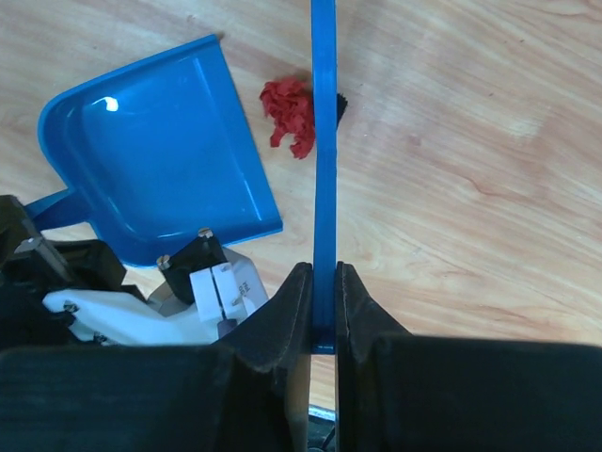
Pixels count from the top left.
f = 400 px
[request] Find out if the point at (x=108, y=217) is farther than 100 mm from the camera
[a] No [b] Yes
[reply] b
[request] Which one is less deep in the scene, the point at (x=377, y=277) or the point at (x=214, y=298)?
[a] the point at (x=377, y=277) [b] the point at (x=214, y=298)
[reply] b
[request] Estimate the distance between the camera and the point at (x=28, y=245).
[a] 506 mm [b] 148 mm [c] 273 mm
[reply] b
[request] dist the point at (x=214, y=298) to the point at (x=28, y=245)?
[a] 29 mm [b] 71 mm [c] 46 mm [d] 111 mm
[reply] b
[request] Depth of the point at (x=94, y=177) from the viewer?
[a] 268 mm [b] 161 mm [c] 97 mm
[reply] a
[request] Say the depth of the point at (x=258, y=340).
[a] 115 mm [b] 80 mm [c] 166 mm [d] 56 mm
[reply] b
[request] Tell me how far it is between the point at (x=258, y=340) and the point at (x=377, y=277).
[a] 1020 mm [b] 485 mm [c] 231 mm
[reply] c
[request] What's the as-the-crow-flies distance from the point at (x=10, y=84) to the point at (x=108, y=217)?
[a] 95 mm [b] 208 mm
[reply] a
